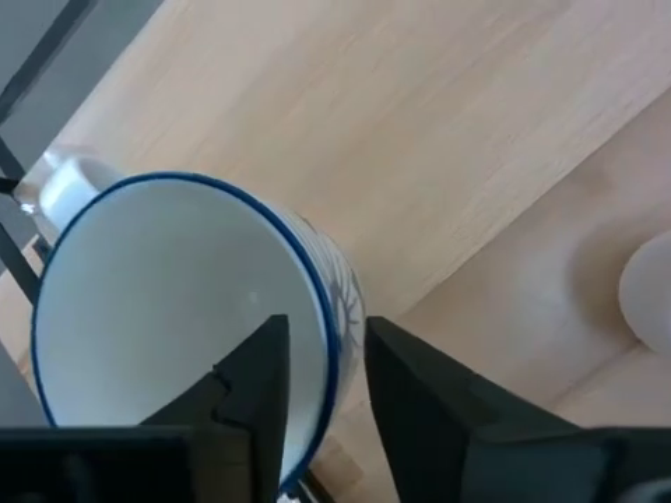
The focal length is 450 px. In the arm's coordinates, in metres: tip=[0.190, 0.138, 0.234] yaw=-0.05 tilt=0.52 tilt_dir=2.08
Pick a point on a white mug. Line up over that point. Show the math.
White mug: at (181, 260)
Going straight down, the gripper lands at: (328, 334)
Error right in the image ≈ -0.041 m
Error up in the image ≈ 0.019 m
Image right, in the arm's axes = (cos(yaw), sin(yaw)) = (cos(-0.05), sin(-0.05)) = (0.999, -0.050)
Image up, in the arm's axes = (-sin(yaw), cos(yaw)) = (0.050, 0.999)
Move = error right × image right + error up × image up = -0.041 × (0.999, -0.050) + 0.019 × (0.050, 0.999) = (-0.040, 0.021) m
Goal = tip + move = (0.190, 0.138) + (-0.040, 0.021) = (0.150, 0.159) m
Length of the move = √((-0.040)² + 0.021²) = 0.045 m
Already lined up (within 0.02 m)? 0.045 ≥ 0.02, so no
